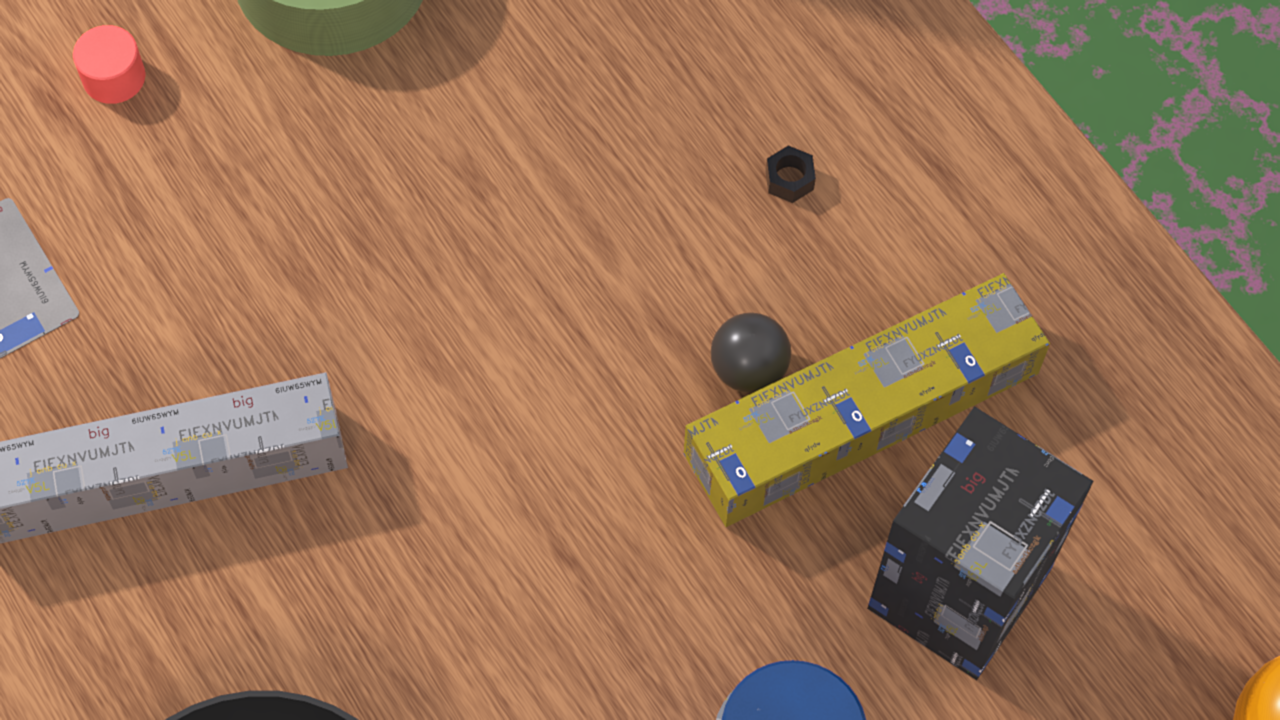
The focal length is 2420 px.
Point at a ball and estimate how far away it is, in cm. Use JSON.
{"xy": [750, 352], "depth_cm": 125.8}
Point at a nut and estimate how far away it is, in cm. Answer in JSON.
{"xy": [793, 161], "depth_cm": 134.6}
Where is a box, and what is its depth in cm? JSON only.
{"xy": [976, 542], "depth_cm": 112.4}
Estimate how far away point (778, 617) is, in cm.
124.0
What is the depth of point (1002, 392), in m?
1.295
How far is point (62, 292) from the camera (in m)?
1.313
